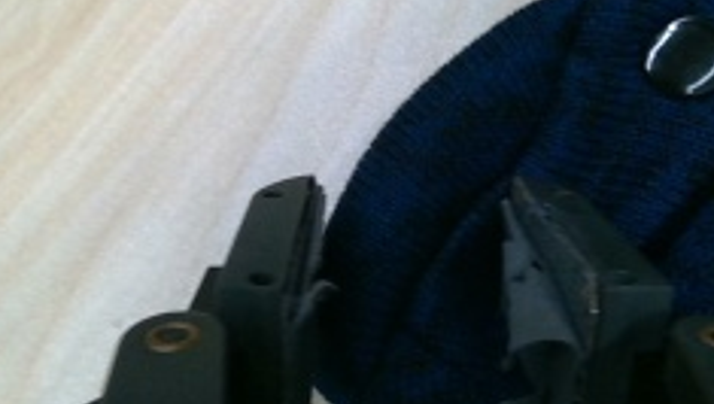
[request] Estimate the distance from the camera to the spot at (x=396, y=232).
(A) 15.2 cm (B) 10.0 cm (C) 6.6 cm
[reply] (B) 10.0 cm
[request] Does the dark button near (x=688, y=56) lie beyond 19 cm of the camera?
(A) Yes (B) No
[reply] (B) No
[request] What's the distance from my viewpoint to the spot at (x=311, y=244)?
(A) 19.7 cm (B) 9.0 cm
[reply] (B) 9.0 cm
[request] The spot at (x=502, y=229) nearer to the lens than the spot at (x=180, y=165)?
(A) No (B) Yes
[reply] (B) Yes
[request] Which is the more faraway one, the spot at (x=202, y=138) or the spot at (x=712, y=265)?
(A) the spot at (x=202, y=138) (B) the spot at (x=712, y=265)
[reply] (A) the spot at (x=202, y=138)
